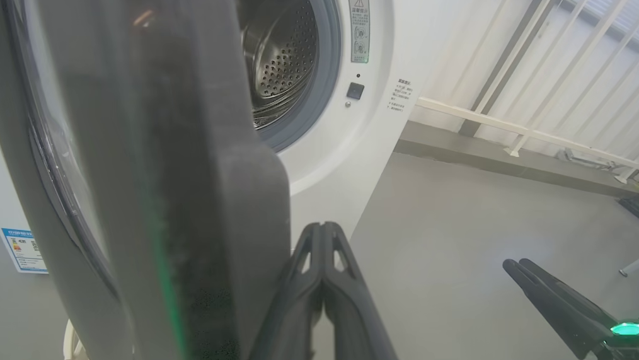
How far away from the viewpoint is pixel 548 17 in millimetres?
1219

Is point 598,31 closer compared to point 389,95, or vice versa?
point 389,95

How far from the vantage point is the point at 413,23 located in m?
0.375

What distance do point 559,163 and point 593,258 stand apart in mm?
733

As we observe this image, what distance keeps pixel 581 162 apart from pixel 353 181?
1990 mm

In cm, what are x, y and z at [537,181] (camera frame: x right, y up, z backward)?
(121.6, -0.9, -169.4)

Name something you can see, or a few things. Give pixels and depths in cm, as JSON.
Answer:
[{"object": "white railing", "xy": [558, 50], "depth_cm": 127.3}]

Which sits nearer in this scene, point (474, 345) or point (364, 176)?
point (364, 176)

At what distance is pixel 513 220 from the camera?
1.253 m

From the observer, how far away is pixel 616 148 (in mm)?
1765

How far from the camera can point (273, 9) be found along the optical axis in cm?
38.2

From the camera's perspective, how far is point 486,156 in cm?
153.5

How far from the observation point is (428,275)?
33.83 inches

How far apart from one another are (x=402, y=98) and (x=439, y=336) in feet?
1.868

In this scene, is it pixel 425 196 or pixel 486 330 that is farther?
pixel 425 196

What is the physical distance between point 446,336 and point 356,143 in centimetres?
53.3

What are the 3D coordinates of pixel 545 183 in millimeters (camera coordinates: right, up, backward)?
(1265, -20, -1700)

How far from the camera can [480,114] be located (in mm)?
1438
